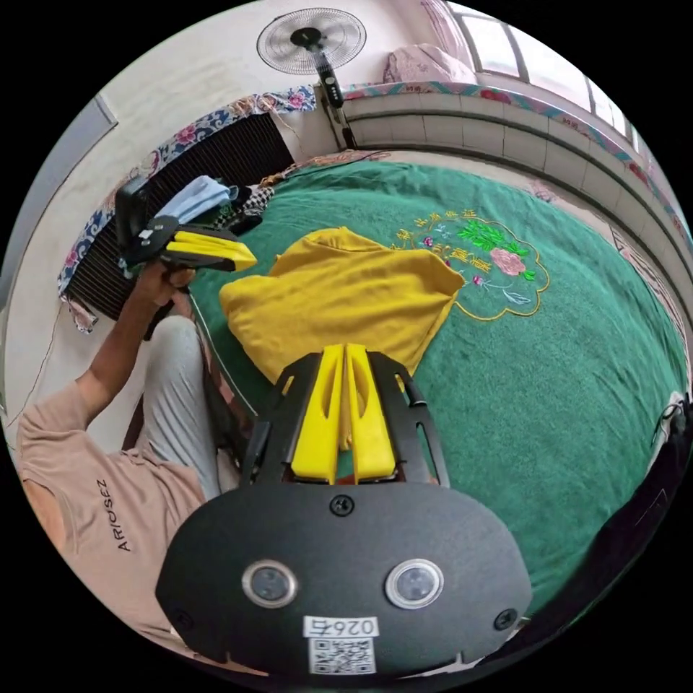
| straight-line distance the surface at (385, 190) to the surface at (287, 258) | 420 millimetres |
| extra depth of the surface at (242, 352) over the surface at (411, 530) | 319 millimetres |
| less depth (the surface at (238, 293) vs the surface at (522, 326)) | the surface at (522, 326) |
| the surface at (385, 190) camera range | 515 millimetres |
| distance from the surface at (206, 457) to the surface at (411, 530) | 559 millimetres |
| Euclidean the surface at (522, 326)–the surface at (238, 293) | 483 millimetres |
